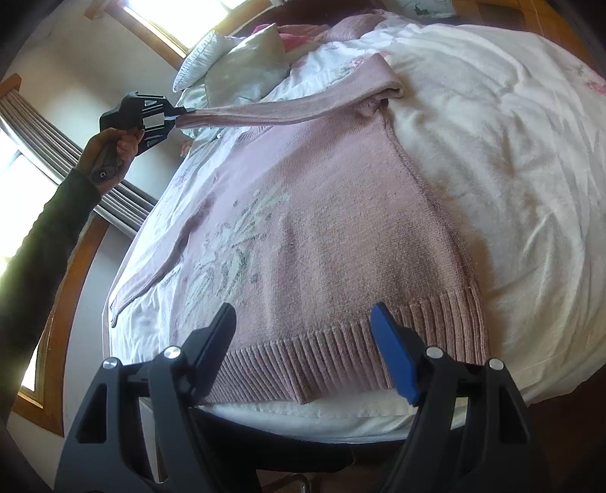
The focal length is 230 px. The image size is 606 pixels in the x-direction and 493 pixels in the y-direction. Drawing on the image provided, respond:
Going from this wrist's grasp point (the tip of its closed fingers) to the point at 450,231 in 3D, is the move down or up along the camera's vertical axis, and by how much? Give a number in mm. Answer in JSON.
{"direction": "up", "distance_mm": 49}

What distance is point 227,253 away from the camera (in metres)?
0.33

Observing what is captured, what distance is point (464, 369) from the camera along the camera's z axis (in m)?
0.06

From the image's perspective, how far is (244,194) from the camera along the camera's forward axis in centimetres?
39.9

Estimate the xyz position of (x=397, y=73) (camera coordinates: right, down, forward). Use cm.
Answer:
(17.5, -32.5, 31.6)

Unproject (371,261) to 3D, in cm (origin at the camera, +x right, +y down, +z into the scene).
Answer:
(5.6, 1.1, 18.8)

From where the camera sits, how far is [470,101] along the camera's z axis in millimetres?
198

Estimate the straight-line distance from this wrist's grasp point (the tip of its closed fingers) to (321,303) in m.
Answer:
0.08

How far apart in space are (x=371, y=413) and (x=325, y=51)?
1.18 meters

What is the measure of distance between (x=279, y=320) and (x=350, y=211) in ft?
0.42

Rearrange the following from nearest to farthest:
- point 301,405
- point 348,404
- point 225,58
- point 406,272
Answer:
point 406,272 → point 348,404 → point 301,405 → point 225,58

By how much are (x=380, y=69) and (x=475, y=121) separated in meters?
0.21

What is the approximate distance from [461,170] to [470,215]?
49 mm

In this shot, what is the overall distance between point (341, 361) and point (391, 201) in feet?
0.49

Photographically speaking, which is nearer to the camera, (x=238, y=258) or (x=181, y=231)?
(x=238, y=258)

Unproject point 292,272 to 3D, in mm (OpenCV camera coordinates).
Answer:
(-12, 25, 239)

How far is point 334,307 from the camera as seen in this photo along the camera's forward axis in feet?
0.64

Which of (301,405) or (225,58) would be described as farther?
(225,58)

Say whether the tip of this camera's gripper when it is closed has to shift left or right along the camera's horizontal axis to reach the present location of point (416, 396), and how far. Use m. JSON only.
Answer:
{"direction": "right", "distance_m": 0.037}

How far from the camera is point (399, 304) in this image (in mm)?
165

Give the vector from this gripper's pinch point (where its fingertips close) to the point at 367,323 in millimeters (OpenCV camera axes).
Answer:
(50, 24, 46)

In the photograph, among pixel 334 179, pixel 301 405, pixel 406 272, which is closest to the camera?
pixel 406 272

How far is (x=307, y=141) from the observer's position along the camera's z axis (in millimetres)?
353

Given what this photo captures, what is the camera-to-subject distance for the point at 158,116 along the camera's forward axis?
31.0 centimetres

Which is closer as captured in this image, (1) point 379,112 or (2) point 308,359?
(2) point 308,359

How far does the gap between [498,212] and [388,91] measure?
10.39 inches

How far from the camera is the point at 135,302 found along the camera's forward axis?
1.566 feet
